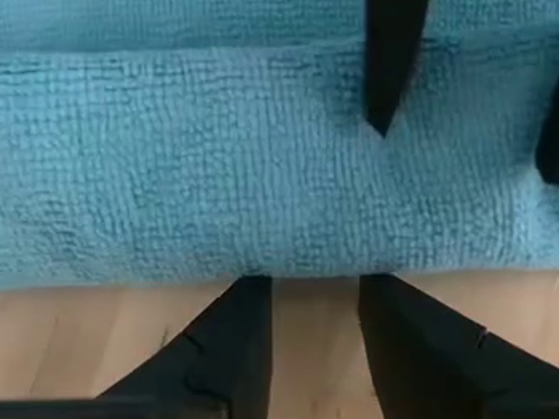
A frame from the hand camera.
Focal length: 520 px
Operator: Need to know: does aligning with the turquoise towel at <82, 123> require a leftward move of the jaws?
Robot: Yes.
